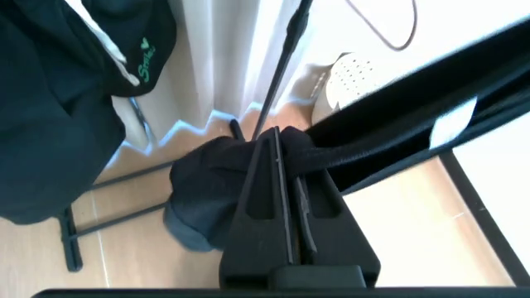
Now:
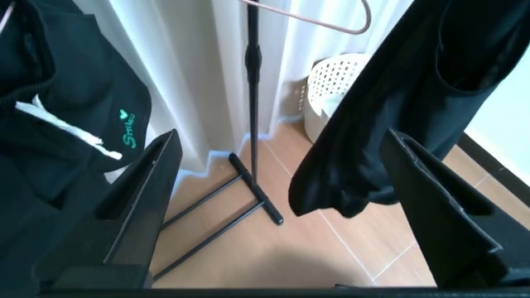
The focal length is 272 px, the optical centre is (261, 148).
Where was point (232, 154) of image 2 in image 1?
[234, 120]
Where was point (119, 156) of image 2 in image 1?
[137, 82]
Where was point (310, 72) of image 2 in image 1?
[335, 62]
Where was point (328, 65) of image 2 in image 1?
[354, 61]
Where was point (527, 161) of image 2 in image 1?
[507, 208]
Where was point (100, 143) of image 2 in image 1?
[123, 61]
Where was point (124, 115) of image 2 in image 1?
[145, 45]
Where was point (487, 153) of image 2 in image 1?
[473, 190]
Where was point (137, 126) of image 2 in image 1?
[154, 61]
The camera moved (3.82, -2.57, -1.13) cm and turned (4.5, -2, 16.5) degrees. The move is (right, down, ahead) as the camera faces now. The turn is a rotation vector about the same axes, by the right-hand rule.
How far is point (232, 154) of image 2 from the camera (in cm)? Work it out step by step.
In image 1: (234, 120)
Lens distortion: small
Corrected for the turn = (234, 120) rotated by (-4.5, 2, -16.5) degrees = (240, 149)
Disparity in x = 240 − 232 = 8 px, too small to triangulate
Depth by eye ≈ 129.2 cm
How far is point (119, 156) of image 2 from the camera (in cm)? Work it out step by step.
In image 1: (137, 82)
Lens distortion: small
Corrected for the turn = (137, 82) rotated by (-4.5, 2, -16.5) degrees = (139, 140)
Disparity in x = 139 − 119 = 20 px
Pixels from centre = 139 − 261 = -122 px
Depth = (focal length × move right − pixels from centre × move ahead) ÷ disparity = (272 × 3.82 − (-122) × (-1.13)) ÷ 20 = (1039.04 − 137.86) ÷ 20 = 901.18 ÷ 20 = 45.1 cm
